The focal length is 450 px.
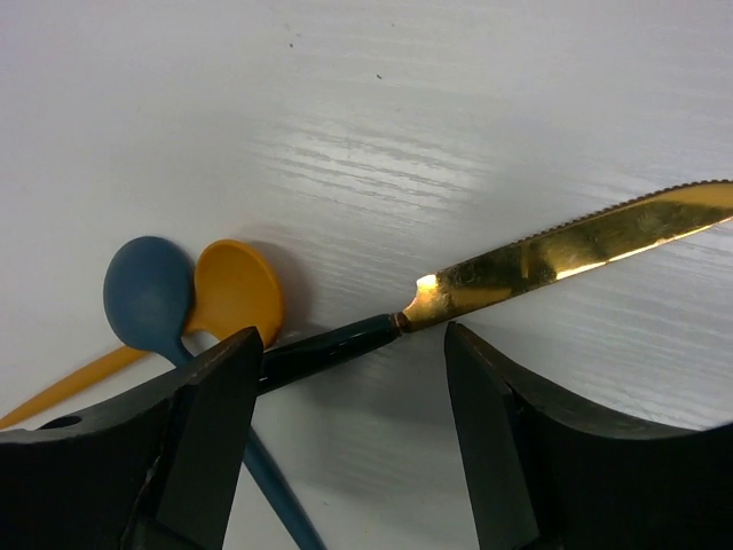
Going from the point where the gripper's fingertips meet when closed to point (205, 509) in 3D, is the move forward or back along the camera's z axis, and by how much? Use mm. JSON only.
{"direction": "back", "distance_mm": 49}

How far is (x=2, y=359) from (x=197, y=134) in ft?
0.475

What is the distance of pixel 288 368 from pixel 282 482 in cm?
5.2

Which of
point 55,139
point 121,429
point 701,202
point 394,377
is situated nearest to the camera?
point 121,429

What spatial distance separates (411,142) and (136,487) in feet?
0.389

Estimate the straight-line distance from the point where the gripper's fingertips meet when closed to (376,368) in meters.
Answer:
0.018

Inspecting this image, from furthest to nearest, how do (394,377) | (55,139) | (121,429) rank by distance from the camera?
(55,139) → (394,377) → (121,429)

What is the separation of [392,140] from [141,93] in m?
0.099

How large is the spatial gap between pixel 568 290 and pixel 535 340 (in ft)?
0.062

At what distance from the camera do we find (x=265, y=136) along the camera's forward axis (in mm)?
158

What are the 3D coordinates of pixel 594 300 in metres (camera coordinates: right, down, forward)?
(0.069, 0.007, 0.138)

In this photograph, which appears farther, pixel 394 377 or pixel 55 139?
pixel 55 139

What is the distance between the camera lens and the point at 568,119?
0.133 meters

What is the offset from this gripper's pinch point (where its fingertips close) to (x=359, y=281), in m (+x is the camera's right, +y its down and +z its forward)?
(0.002, -0.018, 0.007)

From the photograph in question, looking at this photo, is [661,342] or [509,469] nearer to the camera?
[509,469]

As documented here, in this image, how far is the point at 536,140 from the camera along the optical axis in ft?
0.446

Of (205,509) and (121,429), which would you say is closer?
(121,429)

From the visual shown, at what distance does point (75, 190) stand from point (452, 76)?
0.155 metres

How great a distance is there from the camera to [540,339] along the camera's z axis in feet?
0.471

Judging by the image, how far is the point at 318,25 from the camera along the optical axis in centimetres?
14.8

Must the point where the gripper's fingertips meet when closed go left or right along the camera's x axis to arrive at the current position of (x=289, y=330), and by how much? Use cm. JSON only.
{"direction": "left", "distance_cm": 2.4}

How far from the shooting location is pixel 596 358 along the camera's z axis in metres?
0.140

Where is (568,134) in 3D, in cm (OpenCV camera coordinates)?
(5.9, -4.3, 13.3)

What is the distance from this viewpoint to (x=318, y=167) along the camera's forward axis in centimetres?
15.5

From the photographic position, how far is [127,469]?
0.068 meters

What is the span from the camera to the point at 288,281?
0.536ft

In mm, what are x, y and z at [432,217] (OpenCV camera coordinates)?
(21, -20, 147)
